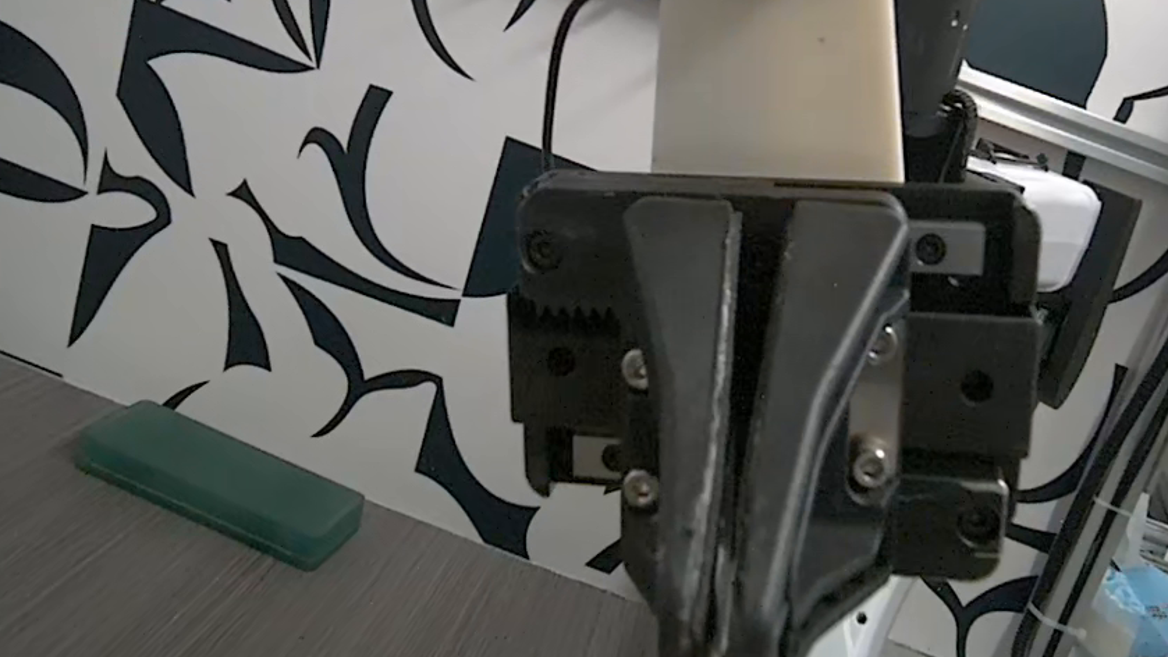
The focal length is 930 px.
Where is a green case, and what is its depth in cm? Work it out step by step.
Pixel: (183, 465)
Endpoints: (90, 425), (348, 539)
Apparent span = √((348 − 90)² + (539 − 425)²) = 282 px
Physical span ≈ 20.2 cm
Depth = focal length × physical span ÷ apparent span = 930 × 20.2 ÷ 282 = 66.6 cm
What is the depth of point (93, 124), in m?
0.790
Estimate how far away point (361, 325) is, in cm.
80.4
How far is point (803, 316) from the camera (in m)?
0.136
